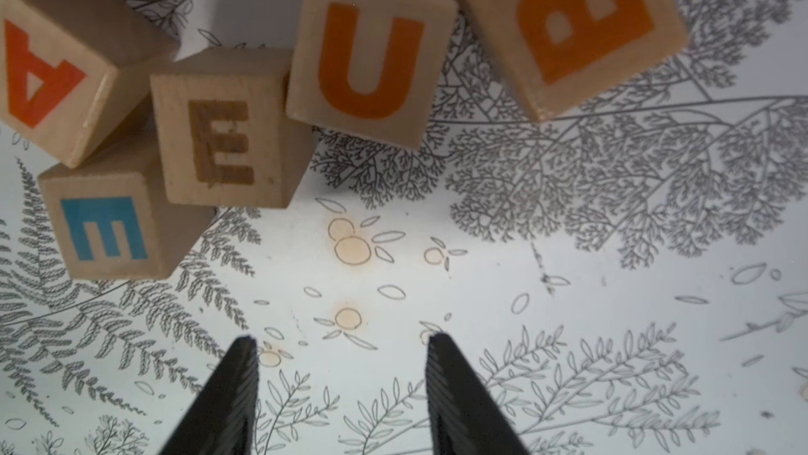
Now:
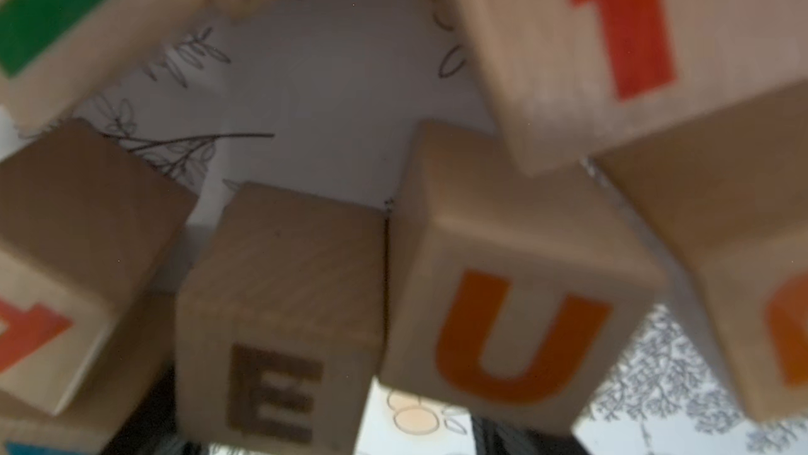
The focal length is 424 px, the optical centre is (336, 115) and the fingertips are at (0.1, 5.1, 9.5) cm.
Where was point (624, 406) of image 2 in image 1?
[515, 226]
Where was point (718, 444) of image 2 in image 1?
[597, 262]
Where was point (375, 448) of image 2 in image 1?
[321, 283]
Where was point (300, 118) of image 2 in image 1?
out of view
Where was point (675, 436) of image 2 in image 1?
[561, 254]
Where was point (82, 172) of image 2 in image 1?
[99, 7]
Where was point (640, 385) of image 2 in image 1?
[524, 203]
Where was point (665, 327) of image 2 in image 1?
[534, 144]
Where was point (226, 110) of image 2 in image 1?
out of view
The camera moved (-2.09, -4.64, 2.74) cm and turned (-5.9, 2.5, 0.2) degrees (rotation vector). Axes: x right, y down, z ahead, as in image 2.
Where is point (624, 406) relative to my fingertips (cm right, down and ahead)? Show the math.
Same point in image 1: (515, 226)
Lens distortion: small
Corrected for the turn = (515, 226) rotated by (5.9, -2.5, -0.2) degrees = (490, 178)
Shift in y = 178 - 406 = -228 px
Pixels from centre = 178 - 115 = 63 px
Depth = (focal length * move down - pixels from centre * move ahead) / shift = (424 * (-4.64) - 63 * 2.74) / (-228) = (-1967.36 - 172.62) / (-228) = -2139.98 / (-228) = 9.4 cm
Right of the camera: about 6.4 cm
Down from the camera: about 6.0 cm
Offset = (right, down, depth) - fingertips = (6.4, 6.0, 9.4) - (0.1, 5.1, 9.5) = (6.3, 0.9, -0.1) cm
Would closing now pinch that exact spot? no
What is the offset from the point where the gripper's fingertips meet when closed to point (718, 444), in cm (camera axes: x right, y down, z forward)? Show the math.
Same point in image 1: (597, 262)
Lens distortion: small
Corrected for the turn = (597, 262) rotated by (5.9, -2.5, -0.2) degrees = (566, 211)
Shift in y = 211 - 444 = -233 px
Pixels from centre = 211 - 115 = 96 px
Depth = (focal length * move down - pixels from centre * move ahead) / shift = (424 * (-4.64) - 96 * 2.74) / (-233) = (-1967.36 - 263.04) / (-233) = -2230.4 / (-233) = 9.6 cm
Right of the camera: about 8.6 cm
Down from the camera: about 6.9 cm
Offset = (right, down, depth) - fingertips = (8.6, 6.9, 9.6) - (0.1, 5.1, 9.5) = (8.5, 1.8, 0.1) cm
Would closing now pinch that exact spot? no
